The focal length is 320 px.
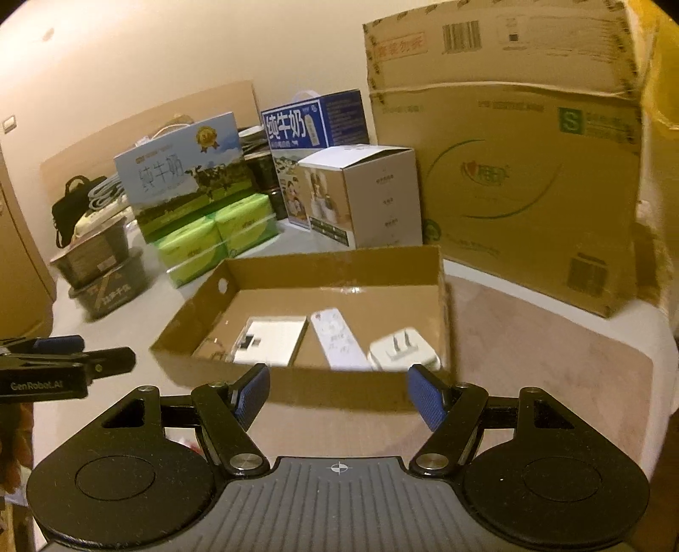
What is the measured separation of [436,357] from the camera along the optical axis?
30.0 cm

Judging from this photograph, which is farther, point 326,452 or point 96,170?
point 96,170

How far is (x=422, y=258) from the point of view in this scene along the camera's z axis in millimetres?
419

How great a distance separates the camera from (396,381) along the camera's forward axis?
10.22 inches

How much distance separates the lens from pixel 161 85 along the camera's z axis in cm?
127.9

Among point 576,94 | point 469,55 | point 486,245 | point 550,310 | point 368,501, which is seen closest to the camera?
point 368,501

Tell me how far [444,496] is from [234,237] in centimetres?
65.1

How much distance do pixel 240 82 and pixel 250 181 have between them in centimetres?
141.8

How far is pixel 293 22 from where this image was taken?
1.117 m

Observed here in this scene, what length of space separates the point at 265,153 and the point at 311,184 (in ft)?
1.028

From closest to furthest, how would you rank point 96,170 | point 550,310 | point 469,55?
point 469,55 < point 550,310 < point 96,170

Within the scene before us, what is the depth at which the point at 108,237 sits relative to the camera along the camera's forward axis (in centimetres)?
52.0

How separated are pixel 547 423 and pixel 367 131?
577 mm

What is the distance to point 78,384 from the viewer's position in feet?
0.455

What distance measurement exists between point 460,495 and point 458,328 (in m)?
0.342

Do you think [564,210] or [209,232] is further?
[209,232]

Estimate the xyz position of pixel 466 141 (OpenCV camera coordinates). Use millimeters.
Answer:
(164, -199, 355)

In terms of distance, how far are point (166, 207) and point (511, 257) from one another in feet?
2.084

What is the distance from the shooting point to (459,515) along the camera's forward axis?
0.042m

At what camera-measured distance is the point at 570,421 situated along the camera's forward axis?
62mm

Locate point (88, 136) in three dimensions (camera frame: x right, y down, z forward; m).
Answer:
(-1.294, -0.809, 1.093)

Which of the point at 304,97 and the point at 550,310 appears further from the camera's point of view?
the point at 304,97

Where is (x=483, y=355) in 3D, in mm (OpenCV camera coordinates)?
(160, 69, 325)
